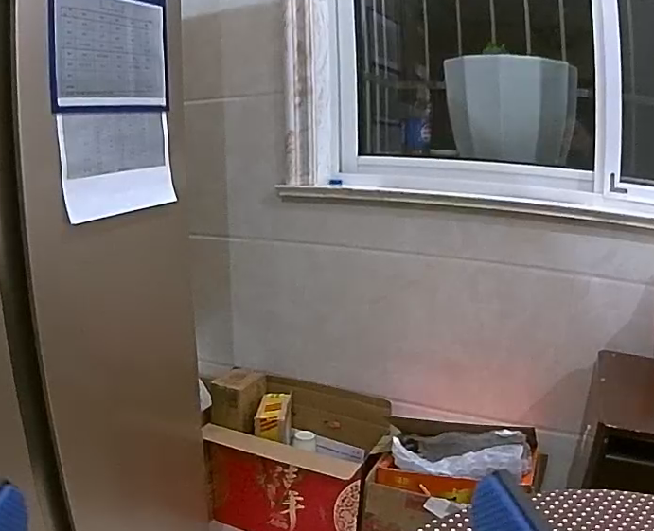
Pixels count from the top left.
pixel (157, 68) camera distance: 1.05 metres
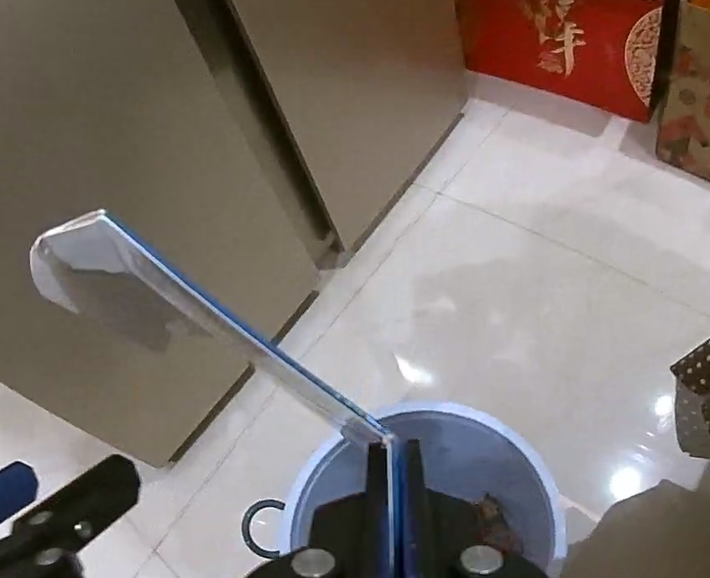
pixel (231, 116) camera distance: 0.58 metres
